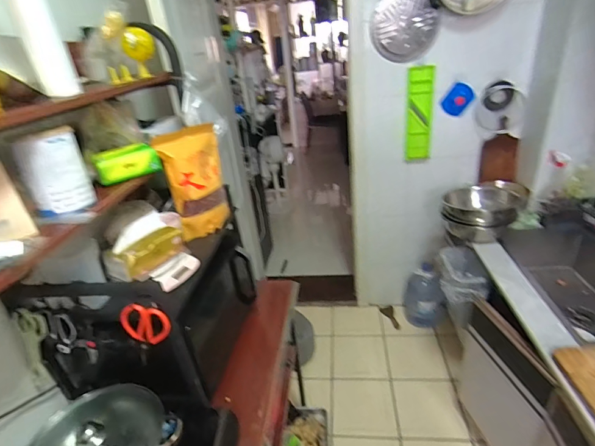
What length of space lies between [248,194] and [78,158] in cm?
155.6

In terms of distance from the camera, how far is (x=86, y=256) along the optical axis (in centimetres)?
77.8

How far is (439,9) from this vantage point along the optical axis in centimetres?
143.1

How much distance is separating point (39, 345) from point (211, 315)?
0.383 metres

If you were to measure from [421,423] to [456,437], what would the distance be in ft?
0.479

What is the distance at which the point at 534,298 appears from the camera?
1.124m

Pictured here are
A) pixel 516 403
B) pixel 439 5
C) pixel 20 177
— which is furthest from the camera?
pixel 439 5

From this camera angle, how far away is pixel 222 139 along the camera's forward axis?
1.671 meters

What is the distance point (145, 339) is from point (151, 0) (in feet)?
3.055

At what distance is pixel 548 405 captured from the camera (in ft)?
3.235

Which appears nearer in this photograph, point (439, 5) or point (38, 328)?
point (38, 328)

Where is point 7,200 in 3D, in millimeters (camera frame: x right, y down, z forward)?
(-489, -38, 592)

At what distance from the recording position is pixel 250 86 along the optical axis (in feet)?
7.807

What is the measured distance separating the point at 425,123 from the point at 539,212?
0.624 meters

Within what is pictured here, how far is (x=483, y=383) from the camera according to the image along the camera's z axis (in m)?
1.310

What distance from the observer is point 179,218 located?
3.177ft

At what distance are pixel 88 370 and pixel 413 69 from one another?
5.466 ft

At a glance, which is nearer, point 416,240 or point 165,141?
point 165,141

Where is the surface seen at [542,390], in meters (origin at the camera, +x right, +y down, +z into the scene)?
(0.698, 0.478, 1.004)

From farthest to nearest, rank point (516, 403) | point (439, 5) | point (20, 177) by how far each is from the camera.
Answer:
point (439, 5) → point (516, 403) → point (20, 177)

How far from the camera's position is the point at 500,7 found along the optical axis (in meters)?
1.415

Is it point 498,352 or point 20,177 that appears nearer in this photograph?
point 20,177

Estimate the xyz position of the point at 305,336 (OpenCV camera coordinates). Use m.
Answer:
(0.042, 0.579, 1.788)
